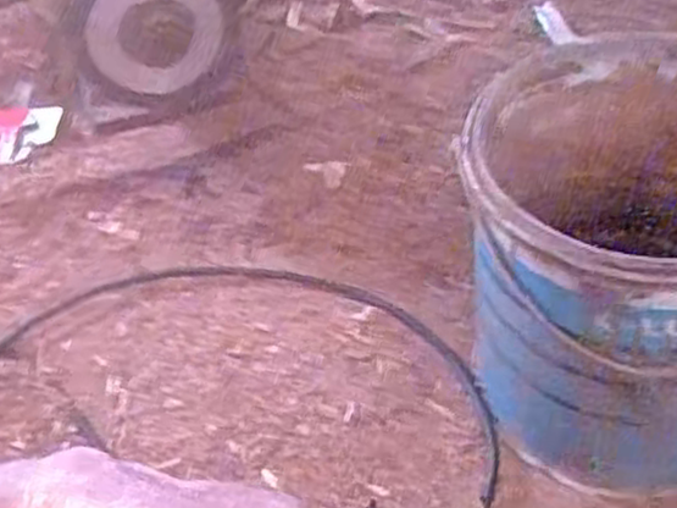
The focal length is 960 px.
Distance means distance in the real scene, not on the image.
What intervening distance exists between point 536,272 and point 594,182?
177 millimetres

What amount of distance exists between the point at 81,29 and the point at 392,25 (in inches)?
11.89

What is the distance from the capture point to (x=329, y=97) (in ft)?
2.786

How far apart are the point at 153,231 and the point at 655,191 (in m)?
0.372

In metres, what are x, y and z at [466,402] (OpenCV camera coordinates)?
(0.079, 0.092, 0.593)

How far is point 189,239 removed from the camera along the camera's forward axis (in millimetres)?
737

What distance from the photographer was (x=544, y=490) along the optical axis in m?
0.543

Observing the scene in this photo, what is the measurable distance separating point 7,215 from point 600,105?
0.458 m

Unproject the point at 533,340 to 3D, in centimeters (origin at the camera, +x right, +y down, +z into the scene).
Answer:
(10.0, 4.4, 48.8)

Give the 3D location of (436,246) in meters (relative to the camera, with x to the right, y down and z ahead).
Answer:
(0.071, -0.006, 0.695)

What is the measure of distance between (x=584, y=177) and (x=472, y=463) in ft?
0.622

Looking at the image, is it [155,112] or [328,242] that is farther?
[155,112]

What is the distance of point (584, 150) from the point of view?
23.02 inches

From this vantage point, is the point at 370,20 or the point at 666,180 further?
the point at 370,20

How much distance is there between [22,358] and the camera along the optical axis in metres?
0.646

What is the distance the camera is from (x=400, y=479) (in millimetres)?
565

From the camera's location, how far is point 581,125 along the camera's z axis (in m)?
0.575

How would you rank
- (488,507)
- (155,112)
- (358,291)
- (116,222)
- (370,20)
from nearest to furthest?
(488,507)
(358,291)
(116,222)
(155,112)
(370,20)

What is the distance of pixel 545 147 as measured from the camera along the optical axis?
0.581 meters

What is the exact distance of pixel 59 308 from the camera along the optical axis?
684 mm

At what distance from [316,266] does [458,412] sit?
0.171m

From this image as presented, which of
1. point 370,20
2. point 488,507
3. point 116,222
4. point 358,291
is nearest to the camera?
point 488,507

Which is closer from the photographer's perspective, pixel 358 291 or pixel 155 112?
pixel 358 291
